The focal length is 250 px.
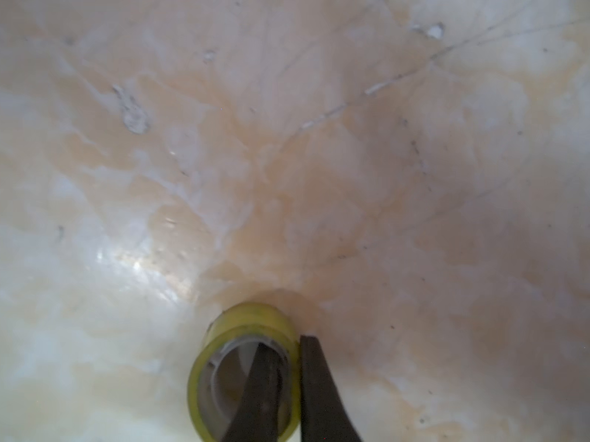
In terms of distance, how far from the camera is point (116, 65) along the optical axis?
0.082 meters

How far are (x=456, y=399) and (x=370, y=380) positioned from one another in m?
0.045

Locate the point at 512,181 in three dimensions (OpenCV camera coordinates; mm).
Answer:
(96, -16, 115)

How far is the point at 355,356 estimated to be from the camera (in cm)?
10.7

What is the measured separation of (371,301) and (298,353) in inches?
1.57

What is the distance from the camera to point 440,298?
0.113 meters

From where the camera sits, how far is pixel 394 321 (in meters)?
0.109

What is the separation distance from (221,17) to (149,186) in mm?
62

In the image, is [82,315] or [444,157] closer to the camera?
[82,315]

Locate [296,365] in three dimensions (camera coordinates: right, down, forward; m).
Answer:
(0.000, 0.044, 0.082)

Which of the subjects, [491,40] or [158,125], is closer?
[158,125]

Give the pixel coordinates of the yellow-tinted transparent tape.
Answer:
(252, 322)

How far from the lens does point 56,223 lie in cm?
8.3

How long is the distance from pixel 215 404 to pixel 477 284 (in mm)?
118

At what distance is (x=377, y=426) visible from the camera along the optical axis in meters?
0.113

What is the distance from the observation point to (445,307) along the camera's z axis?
114 mm

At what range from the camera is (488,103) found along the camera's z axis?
0.109 metres
